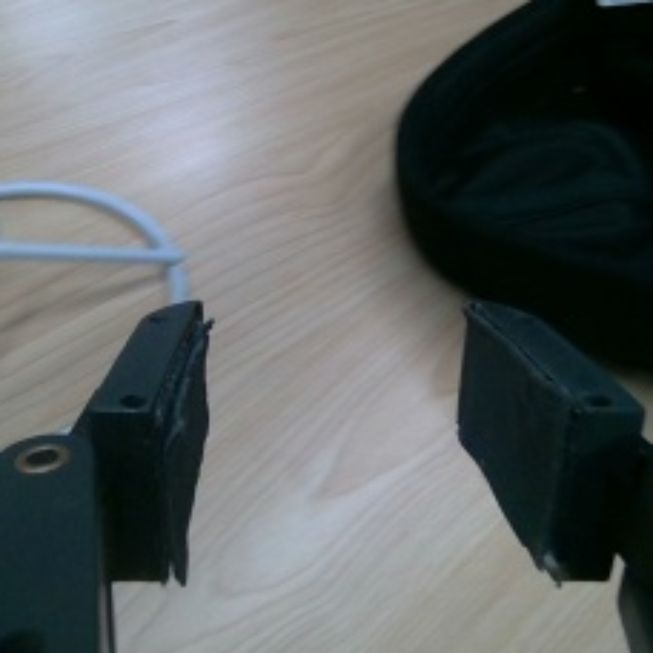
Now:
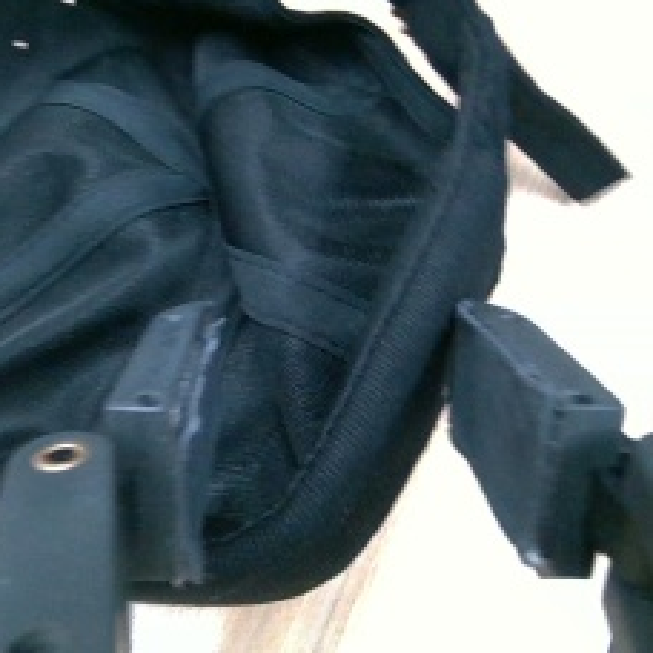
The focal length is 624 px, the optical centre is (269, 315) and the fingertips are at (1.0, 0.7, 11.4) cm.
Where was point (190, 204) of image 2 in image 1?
[649, 205]
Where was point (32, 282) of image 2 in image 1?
[541, 210]
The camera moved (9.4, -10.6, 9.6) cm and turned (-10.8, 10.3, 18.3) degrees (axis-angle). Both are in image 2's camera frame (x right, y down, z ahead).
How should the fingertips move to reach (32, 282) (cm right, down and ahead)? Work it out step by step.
Same point in image 1: (541, 210)
Lens distortion: small
With the camera's turn undone = (541, 210) rotated by (10.8, -10.3, -18.3) degrees = (365, 30)
Shift in x = 365 - 32 = 333 px
Pixels from centre = 365 - 269 = 96 px
Depth = (focal length * move right - pixels from centre * move ahead) / shift = (624 * 9.4 - 96 * 9.6) / 333 = (5865.6 - 921.6) / 333 = 4944 / 333 = 14.8 cm
Right of the camera = (x - centre x) * depth / focal length = (32 - 269) * 14.8 / 624 = -5.6 cm
Down from the camera = (y - centre y) * depth / focal length = (282 - 315) * 14.8 / 624 = -0.8 cm
Offset = (right, down, depth) - fingertips = (-5.6, -0.8, 14.8) - (1.0, 0.7, 11.4) = (-6.6, -1.5, 3.4) cm
Between the fingers? no
